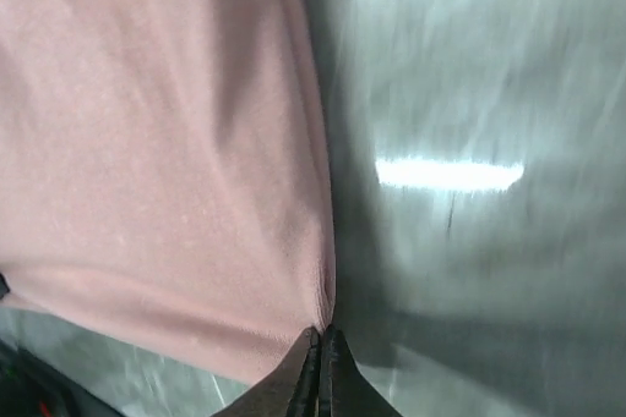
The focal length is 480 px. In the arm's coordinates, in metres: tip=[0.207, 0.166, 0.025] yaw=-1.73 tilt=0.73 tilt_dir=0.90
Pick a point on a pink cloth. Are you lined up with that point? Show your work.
Pink cloth: at (132, 162)
Going straight down, the gripper lands at: (354, 315)
Gap right in the image ≈ -0.095 m
Gap up in the image ≈ 0.037 m
Image right, in the arm's axes = (cos(yaw), sin(yaw)) = (cos(-1.73), sin(-1.73)) = (-0.159, -0.987)
Image up, in the arm's axes = (-sin(yaw), cos(yaw)) = (0.987, -0.159)
Move = gap right × image right + gap up × image up = -0.095 × (-0.159, -0.987) + 0.037 × (0.987, -0.159) = (0.052, 0.088) m
Target = tip + move = (0.207, 0.166) + (0.052, 0.088) = (0.259, 0.254) m
Length of the move = √(0.052² + 0.088²) = 0.102 m
Lined up (within 0.02 m)? 0.102 ≥ 0.02, so no
